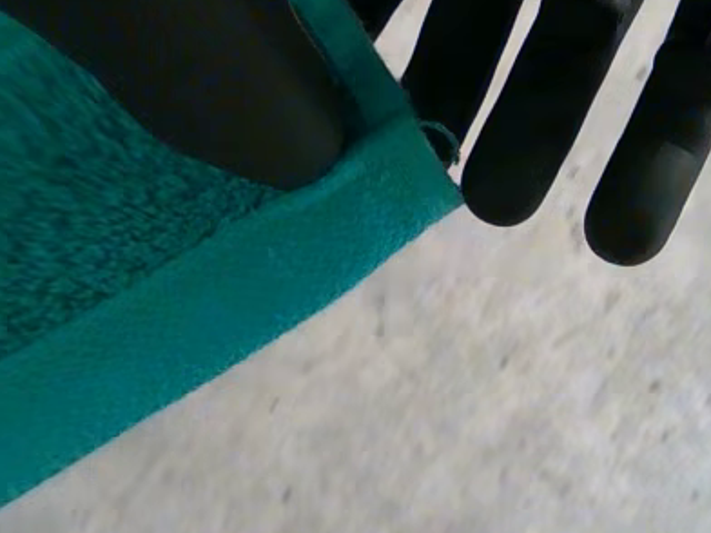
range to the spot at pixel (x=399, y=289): 58.2 cm
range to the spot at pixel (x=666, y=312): 69.0 cm
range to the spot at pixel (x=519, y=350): 62.5 cm
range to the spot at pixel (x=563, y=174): 64.8 cm
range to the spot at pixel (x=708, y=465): 70.7 cm
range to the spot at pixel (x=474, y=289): 60.8 cm
